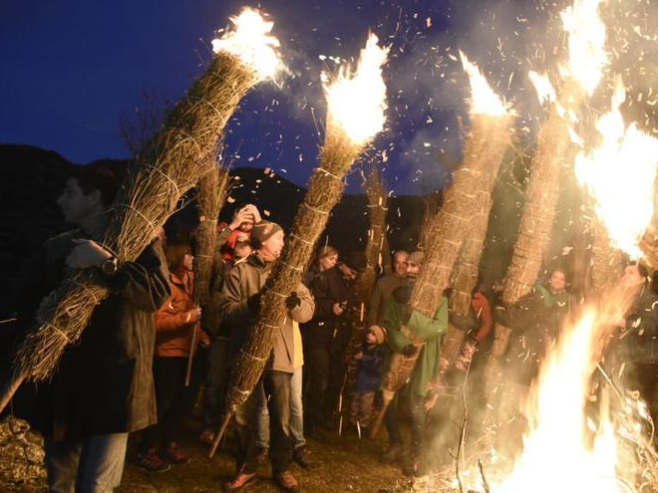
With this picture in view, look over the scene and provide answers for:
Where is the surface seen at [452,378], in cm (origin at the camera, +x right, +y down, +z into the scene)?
(149, 159, 617)

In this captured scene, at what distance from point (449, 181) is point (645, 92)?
7.11 metres

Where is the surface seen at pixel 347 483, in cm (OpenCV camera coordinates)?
(18, 225, 492)

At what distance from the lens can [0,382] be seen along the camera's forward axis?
8.52 metres

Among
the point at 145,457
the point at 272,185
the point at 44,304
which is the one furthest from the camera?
the point at 272,185

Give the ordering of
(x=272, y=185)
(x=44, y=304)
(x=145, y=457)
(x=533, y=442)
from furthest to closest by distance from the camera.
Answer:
(x=272, y=185)
(x=145, y=457)
(x=533, y=442)
(x=44, y=304)

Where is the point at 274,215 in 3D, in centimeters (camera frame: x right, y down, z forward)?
(-268, -155, 2628)

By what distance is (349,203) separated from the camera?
1117 inches

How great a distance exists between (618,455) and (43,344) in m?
4.16

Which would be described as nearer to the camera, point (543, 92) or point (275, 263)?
point (275, 263)

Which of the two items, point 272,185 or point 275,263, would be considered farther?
point 272,185

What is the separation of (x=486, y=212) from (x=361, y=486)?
170 inches

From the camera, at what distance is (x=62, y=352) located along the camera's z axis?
286 cm

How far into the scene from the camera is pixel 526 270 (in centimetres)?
655

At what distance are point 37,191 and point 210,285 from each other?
13162mm

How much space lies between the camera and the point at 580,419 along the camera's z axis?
4.02 metres

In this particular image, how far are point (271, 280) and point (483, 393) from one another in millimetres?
3527

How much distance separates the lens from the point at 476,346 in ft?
20.8

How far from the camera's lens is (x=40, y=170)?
57.8 ft

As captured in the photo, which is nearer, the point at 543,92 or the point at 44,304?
the point at 44,304

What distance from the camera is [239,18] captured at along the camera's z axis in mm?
3368

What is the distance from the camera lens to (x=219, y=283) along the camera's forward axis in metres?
4.86

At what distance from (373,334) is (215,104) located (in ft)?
9.57
